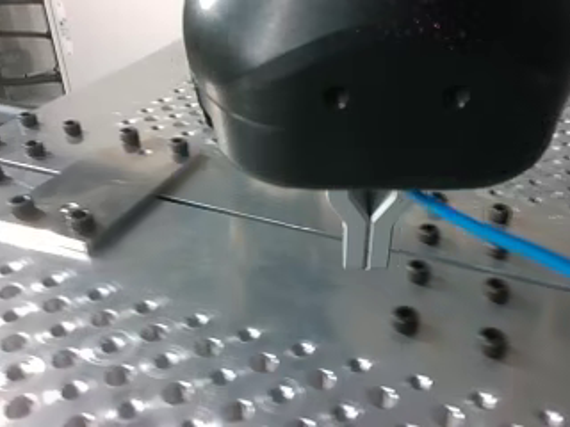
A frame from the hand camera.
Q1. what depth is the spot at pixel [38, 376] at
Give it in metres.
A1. 0.175 metres

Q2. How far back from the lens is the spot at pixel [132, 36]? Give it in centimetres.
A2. 161.5 centimetres

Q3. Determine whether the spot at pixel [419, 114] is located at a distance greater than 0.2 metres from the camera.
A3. no

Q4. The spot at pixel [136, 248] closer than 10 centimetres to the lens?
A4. no

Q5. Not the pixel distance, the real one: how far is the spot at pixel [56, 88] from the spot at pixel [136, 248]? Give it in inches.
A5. 81.6 inches

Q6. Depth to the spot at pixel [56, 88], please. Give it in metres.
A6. 2.094 metres

